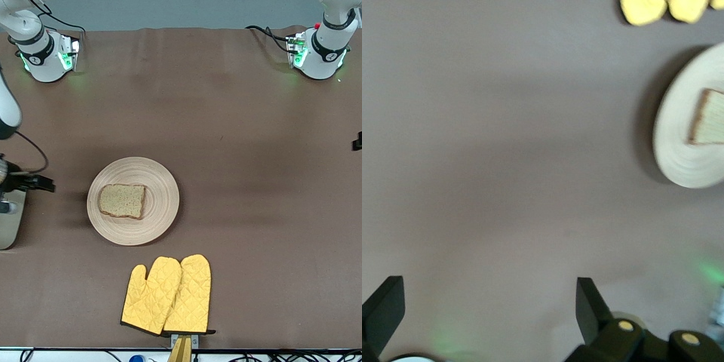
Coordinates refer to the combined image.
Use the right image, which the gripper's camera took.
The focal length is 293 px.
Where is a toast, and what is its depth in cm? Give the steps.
Location: (719, 116)
Edges: (718, 91), (718, 143)
Span in pixels = 143 - 91 = 52 px
Physical span: about 11.3 cm
Depth = focal length * physical span / span in pixels = 293 * 11.3 / 52 = 63.7 cm
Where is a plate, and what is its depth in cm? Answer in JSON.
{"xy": [686, 161], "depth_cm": 64.7}
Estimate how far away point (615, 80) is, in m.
0.549
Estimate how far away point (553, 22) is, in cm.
47.8
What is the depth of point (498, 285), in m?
0.649
